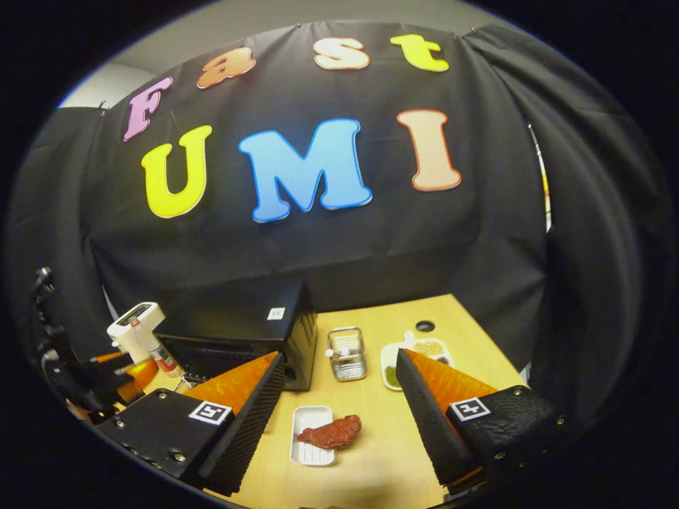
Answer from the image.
Please tell me the depth of the toaster as seen from the camera. (Unit: mm)
Answer:
About 367 mm
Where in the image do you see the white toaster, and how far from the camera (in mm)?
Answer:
White toaster not visible
